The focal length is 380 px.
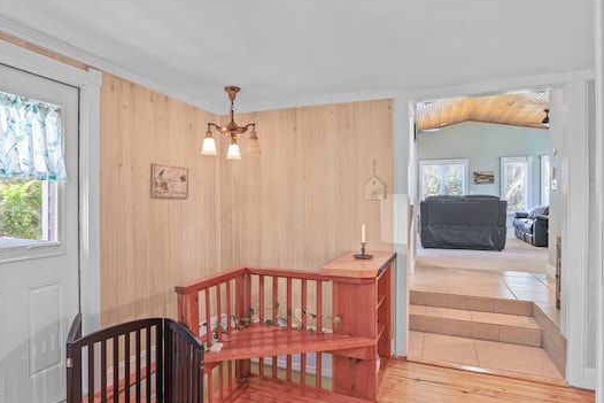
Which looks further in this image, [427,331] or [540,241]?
[540,241]

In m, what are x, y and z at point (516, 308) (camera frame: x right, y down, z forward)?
(2.10, 1.05, 3.97)

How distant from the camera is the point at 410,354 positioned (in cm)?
342

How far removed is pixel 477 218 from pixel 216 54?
6122 mm

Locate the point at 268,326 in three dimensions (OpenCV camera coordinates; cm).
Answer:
(-27, 96, 296)

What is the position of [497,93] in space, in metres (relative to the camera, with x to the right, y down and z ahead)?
(1.58, -0.88, 3.20)

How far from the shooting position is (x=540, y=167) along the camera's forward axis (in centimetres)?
1052

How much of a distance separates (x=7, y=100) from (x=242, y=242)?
235 centimetres

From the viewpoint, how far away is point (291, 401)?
2.68 metres

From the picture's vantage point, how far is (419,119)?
8.84 metres

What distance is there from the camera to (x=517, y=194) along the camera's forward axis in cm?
1083

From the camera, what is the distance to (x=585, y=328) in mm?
2871

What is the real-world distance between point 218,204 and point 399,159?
6.02 feet

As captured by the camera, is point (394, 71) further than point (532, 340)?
No

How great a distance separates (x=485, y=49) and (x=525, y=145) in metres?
9.58

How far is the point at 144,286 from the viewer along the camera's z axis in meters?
2.95

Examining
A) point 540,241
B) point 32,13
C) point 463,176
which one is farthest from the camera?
point 463,176

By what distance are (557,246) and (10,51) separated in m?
4.98

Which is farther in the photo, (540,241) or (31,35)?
(540,241)

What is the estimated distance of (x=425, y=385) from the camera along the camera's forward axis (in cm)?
290

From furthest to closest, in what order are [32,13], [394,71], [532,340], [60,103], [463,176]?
[463,176], [532,340], [394,71], [60,103], [32,13]

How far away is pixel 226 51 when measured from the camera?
241cm

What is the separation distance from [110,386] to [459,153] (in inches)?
425
